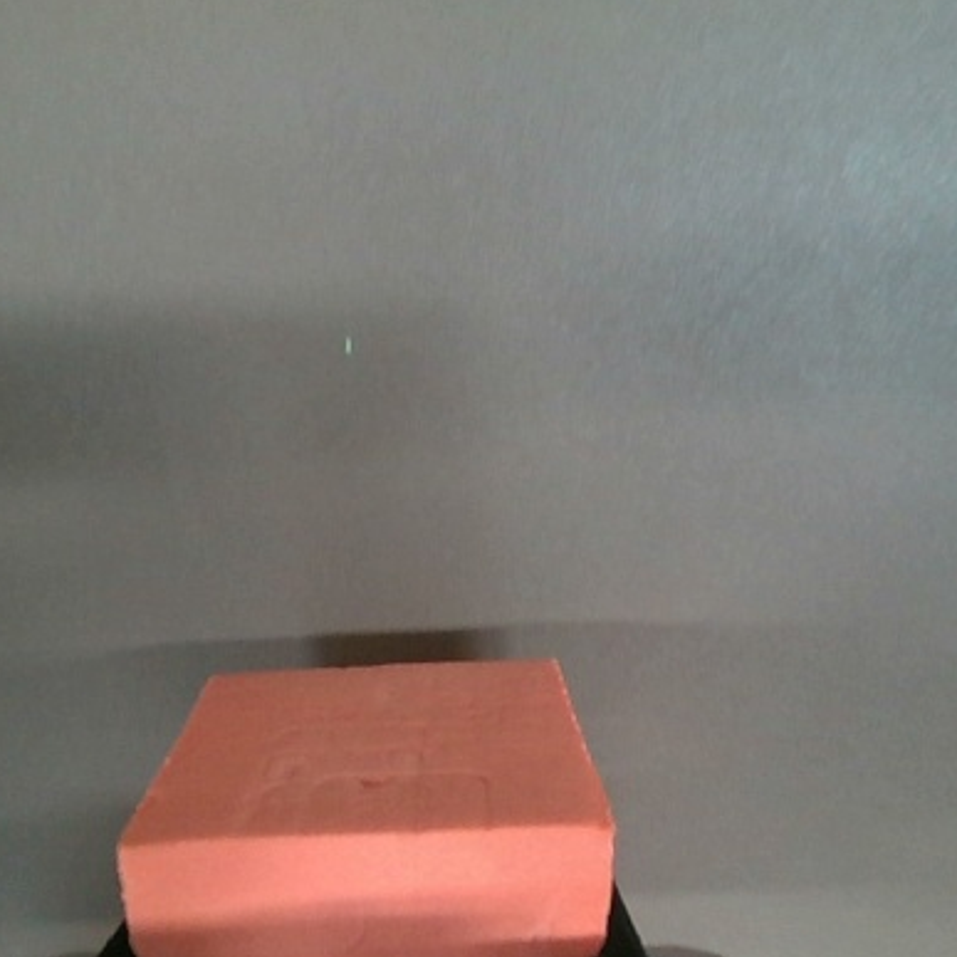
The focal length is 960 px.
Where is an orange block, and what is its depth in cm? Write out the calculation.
Pixel: (369, 849)
Endpoints: (124, 897), (609, 897)
Span in pixels = 609 − 124 = 485 px
Physical span ≈ 6.0 cm
Depth = focal length × physical span / span in pixels = 960 × 6.0 / 485 = 11.9 cm
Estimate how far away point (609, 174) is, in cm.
17.6
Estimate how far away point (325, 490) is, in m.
0.191
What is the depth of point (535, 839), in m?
0.116
